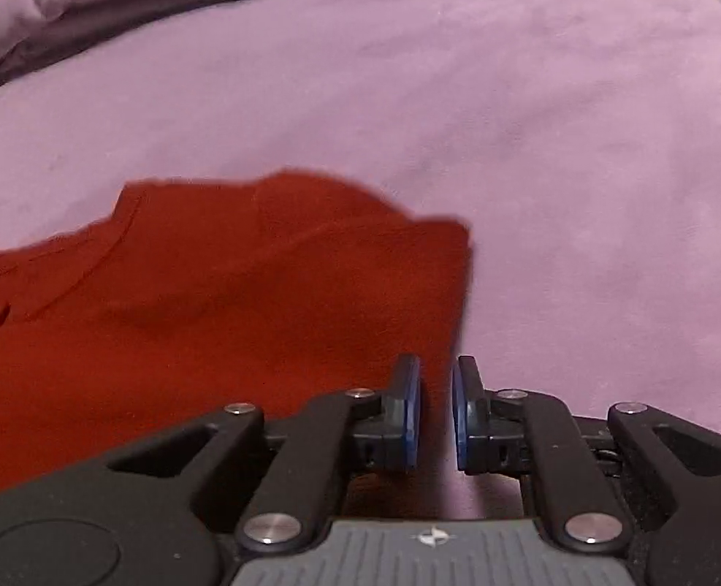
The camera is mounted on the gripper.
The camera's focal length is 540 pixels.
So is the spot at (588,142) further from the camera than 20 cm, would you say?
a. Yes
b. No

a

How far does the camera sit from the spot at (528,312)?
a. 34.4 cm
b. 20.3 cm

b

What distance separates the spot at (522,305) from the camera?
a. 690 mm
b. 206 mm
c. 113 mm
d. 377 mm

b

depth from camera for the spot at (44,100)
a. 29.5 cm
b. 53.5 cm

b

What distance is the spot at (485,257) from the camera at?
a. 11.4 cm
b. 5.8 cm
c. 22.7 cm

c

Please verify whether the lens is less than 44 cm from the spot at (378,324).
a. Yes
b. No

a

